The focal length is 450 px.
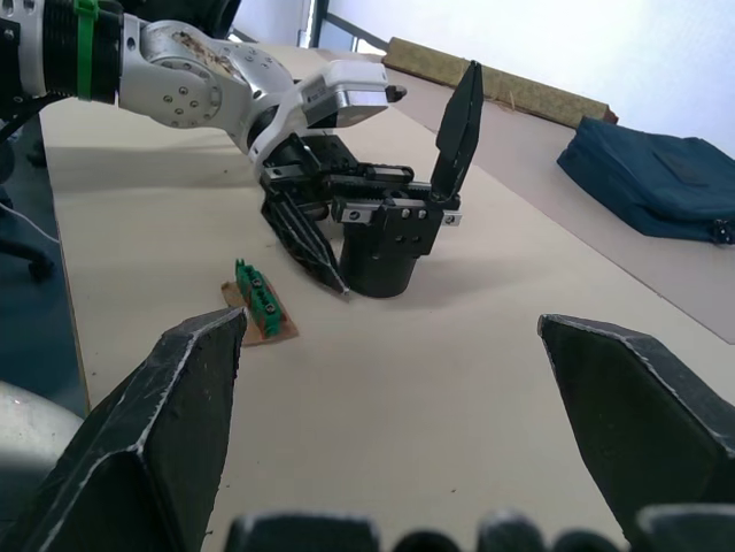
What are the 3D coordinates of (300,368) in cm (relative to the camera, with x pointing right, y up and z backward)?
(-3.5, -4.4, -21.8)

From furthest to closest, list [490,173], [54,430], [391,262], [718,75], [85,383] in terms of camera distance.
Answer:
1. [718,75]
2. [490,173]
3. [54,430]
4. [391,262]
5. [85,383]

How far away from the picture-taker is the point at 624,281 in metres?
0.365

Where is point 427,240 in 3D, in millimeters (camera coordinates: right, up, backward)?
(31, 20, -257)

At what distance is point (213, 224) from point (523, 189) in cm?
32.4

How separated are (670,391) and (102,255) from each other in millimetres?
271

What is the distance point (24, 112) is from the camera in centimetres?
27.4

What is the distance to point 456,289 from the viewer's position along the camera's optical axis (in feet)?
0.987

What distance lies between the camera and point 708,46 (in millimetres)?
747

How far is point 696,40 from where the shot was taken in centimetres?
75.7

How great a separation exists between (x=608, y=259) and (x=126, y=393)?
0.410m

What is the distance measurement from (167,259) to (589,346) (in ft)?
0.784

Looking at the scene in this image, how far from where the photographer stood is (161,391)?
0.064 metres

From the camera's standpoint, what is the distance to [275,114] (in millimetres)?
304

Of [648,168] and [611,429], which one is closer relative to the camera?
[611,429]

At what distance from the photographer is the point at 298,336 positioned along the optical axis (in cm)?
23.4

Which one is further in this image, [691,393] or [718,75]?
[718,75]

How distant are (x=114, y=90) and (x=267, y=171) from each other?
0.114 metres

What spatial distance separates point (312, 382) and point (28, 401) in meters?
0.274

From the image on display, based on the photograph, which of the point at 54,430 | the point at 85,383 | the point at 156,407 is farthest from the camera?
the point at 54,430

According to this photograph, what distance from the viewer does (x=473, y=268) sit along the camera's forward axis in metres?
0.326

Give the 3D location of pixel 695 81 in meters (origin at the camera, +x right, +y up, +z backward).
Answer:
(0.546, 0.333, -0.762)
